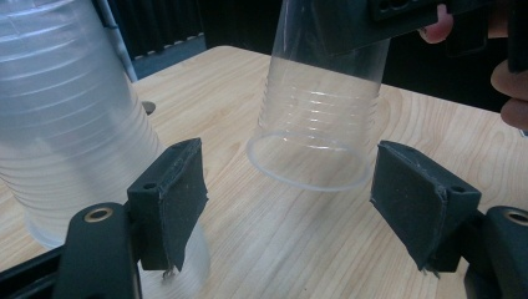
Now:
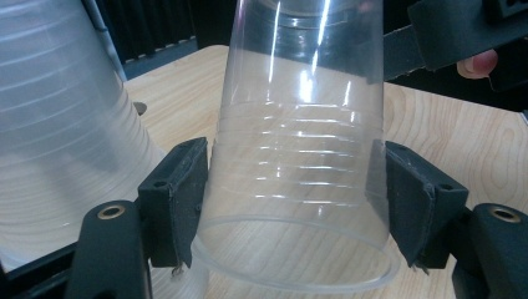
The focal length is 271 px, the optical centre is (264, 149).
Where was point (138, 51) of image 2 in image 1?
[148, 48]
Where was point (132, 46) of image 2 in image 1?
[142, 43]
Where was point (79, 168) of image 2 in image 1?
[100, 164]
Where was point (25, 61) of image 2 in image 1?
[62, 81]
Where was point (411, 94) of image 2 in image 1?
[408, 96]
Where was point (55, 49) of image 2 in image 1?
[84, 70]
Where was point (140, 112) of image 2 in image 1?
[148, 112]
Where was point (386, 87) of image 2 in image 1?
[385, 89]
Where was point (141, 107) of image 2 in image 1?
[149, 107]
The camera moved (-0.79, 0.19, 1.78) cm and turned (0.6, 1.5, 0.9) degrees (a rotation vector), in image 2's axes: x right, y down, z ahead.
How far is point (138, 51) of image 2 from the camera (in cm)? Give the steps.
In image 1: (148, 48)
Lens distortion: small
With the camera's turn undone = (148, 48) rotated by (-0.6, -1.5, -0.9) degrees = (138, 52)
Shift in y = 52 − 51 = 1 px, too small to triangulate
Estimated depth ≈ 212.3 cm
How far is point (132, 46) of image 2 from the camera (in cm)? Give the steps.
In image 1: (142, 43)
Lens distortion: small
With the camera's turn undone = (142, 43) rotated by (-0.6, -1.5, -0.9) degrees = (132, 47)
Shift in y = 47 − 46 = 1 px, too small to triangulate
Estimated depth ≈ 207.4 cm
